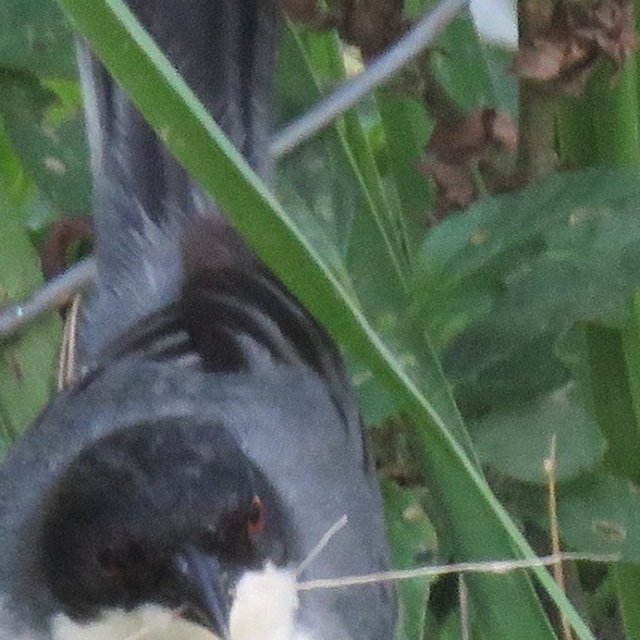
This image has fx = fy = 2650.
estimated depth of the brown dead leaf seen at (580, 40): 280 mm
